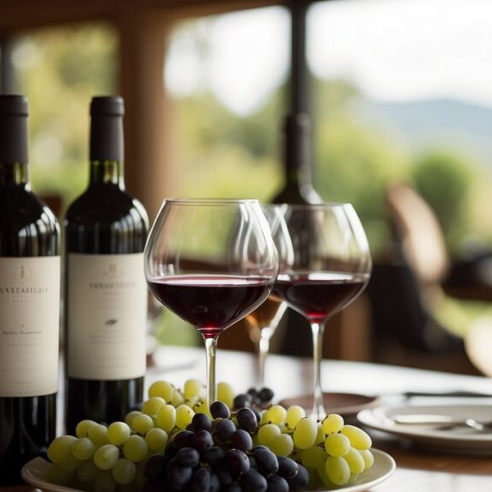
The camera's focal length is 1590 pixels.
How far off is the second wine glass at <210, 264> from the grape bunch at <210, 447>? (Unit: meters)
0.2

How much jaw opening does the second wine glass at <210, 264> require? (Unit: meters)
0.1

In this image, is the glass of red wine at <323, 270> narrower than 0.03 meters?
no

